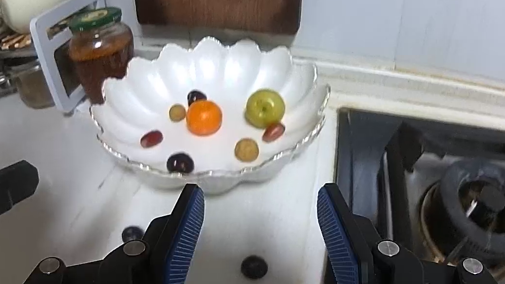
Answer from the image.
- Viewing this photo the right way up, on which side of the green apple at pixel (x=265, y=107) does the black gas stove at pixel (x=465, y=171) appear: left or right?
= right
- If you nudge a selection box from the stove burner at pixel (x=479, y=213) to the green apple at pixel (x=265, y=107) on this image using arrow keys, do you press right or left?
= left
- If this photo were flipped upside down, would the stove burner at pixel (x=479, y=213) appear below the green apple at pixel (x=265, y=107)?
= no
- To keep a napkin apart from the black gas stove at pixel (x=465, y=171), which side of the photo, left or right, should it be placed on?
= left
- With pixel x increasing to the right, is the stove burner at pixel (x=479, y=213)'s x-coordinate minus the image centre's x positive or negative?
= positive
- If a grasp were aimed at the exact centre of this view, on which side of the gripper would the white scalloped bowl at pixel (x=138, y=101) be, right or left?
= left
